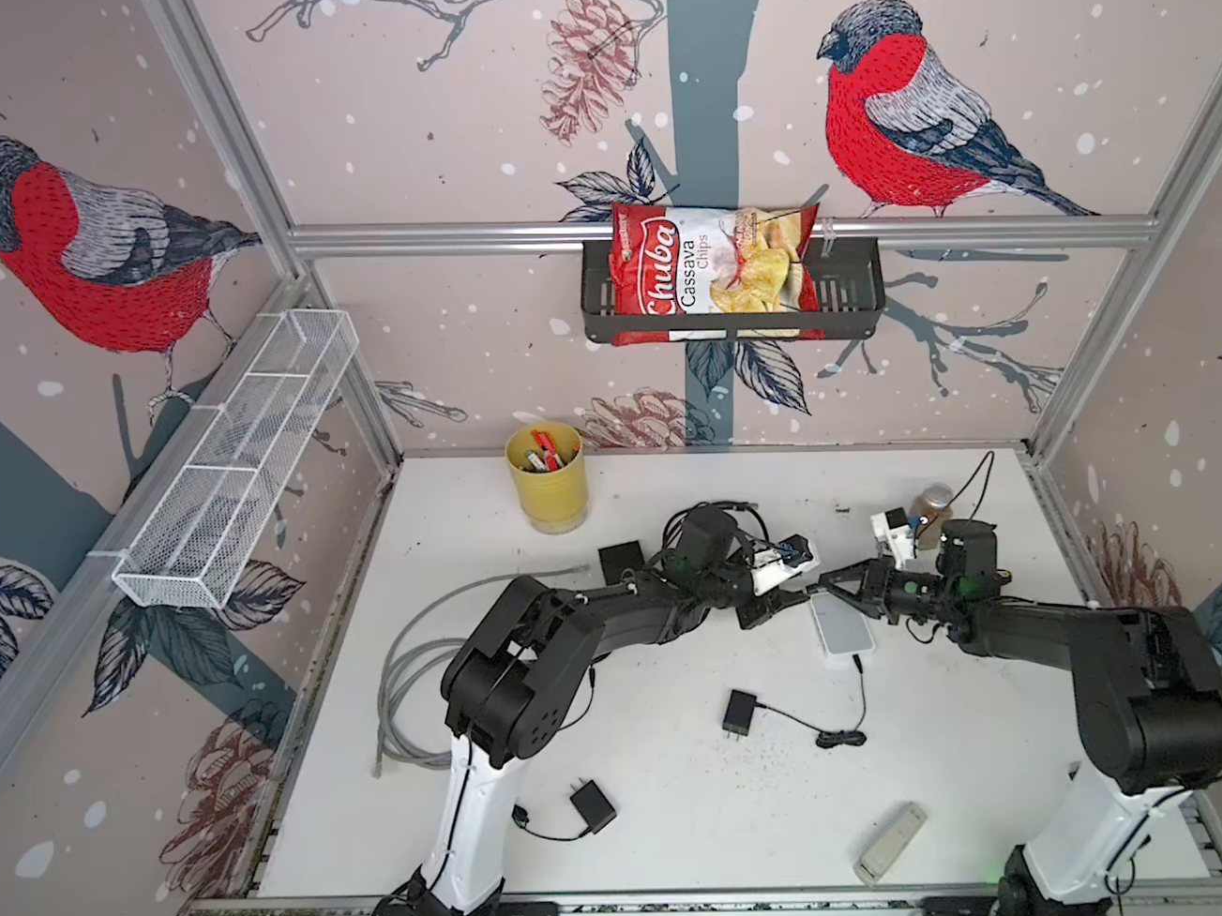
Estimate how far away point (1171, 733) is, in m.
0.496
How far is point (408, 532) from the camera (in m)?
1.143
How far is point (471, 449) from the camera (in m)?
1.257
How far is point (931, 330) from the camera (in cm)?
110.1
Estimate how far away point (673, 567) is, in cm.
80.7
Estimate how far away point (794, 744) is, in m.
0.893
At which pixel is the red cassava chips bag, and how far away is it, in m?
(663, 259), 0.888 m
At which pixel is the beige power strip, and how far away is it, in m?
(902, 827), 0.790 m
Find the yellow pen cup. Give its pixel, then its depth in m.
(550, 473), 1.003 m
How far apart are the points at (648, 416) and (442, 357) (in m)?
0.359
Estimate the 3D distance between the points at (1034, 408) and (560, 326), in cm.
84.4
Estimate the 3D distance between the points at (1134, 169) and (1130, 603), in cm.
61.3
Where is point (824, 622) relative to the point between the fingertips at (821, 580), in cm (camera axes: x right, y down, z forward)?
1.5, 6.4, 4.6
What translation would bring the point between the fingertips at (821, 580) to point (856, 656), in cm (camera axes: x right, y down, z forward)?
5.5, 10.9, 2.3
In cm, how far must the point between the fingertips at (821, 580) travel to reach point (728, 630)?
15.2
